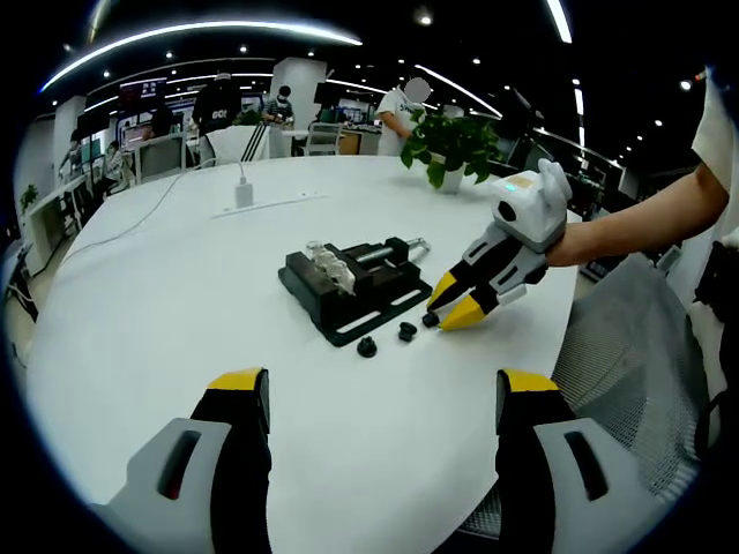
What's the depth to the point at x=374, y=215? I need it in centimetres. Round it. Estimated at 51cm.
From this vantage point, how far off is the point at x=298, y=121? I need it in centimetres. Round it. Its depth is about 433cm.
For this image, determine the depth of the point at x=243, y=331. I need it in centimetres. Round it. About 21cm.
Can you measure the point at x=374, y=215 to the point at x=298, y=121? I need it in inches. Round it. approx 203in
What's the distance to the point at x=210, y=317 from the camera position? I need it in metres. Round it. It's roughly 0.21m from the lens.
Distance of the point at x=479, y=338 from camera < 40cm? yep
